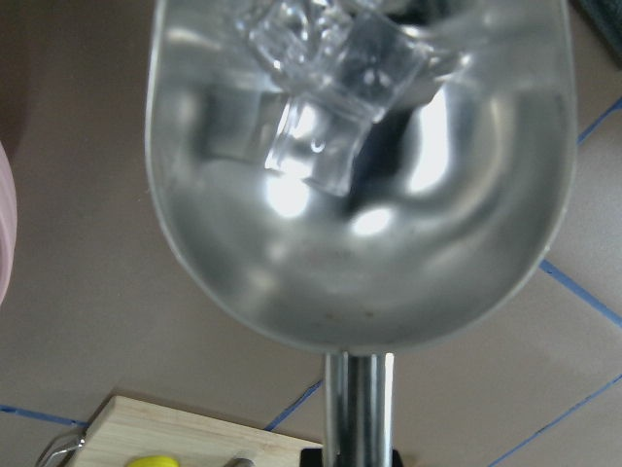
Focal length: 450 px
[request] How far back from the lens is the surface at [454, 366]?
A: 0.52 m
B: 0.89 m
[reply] A
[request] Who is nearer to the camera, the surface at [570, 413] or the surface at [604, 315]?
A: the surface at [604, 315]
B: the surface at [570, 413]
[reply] A
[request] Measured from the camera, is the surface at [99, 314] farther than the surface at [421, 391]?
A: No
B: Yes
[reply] A
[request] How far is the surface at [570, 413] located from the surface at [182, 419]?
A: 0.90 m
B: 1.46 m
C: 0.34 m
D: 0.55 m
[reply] D
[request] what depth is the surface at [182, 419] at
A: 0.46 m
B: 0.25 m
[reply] A
